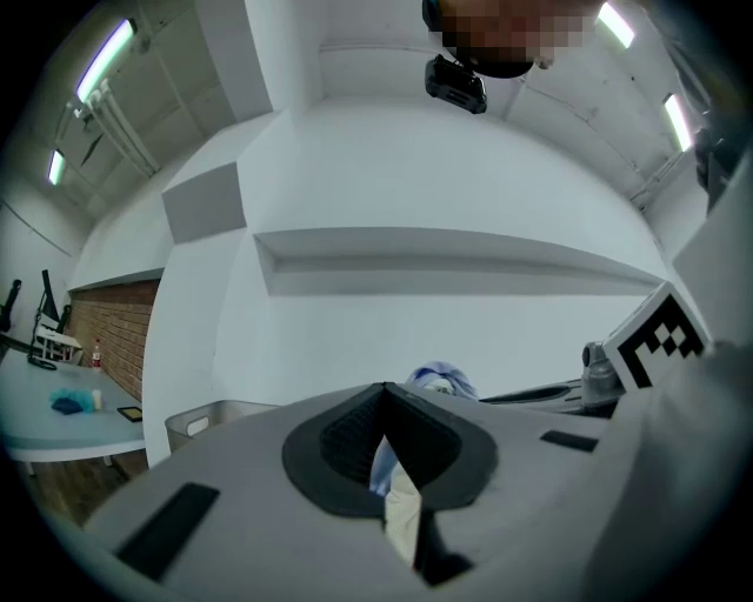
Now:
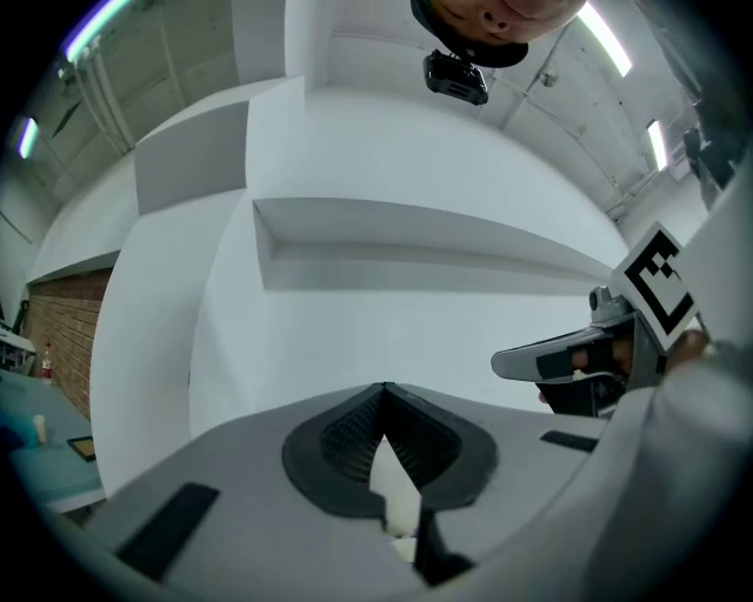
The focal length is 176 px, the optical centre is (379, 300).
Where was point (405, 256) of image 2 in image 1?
[377, 265]
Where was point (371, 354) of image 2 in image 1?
[341, 345]
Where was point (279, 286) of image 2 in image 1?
[282, 294]
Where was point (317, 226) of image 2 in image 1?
[303, 247]
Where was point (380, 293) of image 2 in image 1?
[353, 297]
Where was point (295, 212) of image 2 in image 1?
[285, 240]
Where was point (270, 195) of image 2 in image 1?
[268, 229]
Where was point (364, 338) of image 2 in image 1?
[337, 332]
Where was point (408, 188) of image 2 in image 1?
[367, 211]
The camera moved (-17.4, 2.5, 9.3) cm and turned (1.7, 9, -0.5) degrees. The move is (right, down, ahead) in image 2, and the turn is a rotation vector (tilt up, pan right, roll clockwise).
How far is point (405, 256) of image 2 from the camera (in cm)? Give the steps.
Same point in image 1: (377, 265)
Lens distortion: small
Corrected for the turn = (377, 265) rotated by (-1.7, -9, 0.5) degrees = (349, 270)
Disparity in x = 349 - 405 = -56 px
Pixels from centre = 349 - 379 = -30 px
Depth = (focal length * move right - pixels from centre * move ahead) / disparity = (176 * (-17.4) - (-30) * 9.3) / (-56) = (-3062.4 - (-279)) / (-56) = -2783.4 / (-56) = 49.7 cm
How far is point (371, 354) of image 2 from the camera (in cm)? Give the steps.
Same point in image 1: (341, 345)
Lens distortion: small
Corrected for the turn = (341, 345) rotated by (-1.7, -9, 0.5) degrees = (310, 352)
Disparity in x = 310 - 371 = -61 px
Pixels from centre = 310 - 379 = -69 px
Depth = (focal length * move right - pixels from centre * move ahead) / disparity = (176 * (-17.4) - (-69) * 9.3) / (-61) = (-3062.4 - (-641.7)) / (-61) = -2420.7 / (-61) = 39.7 cm
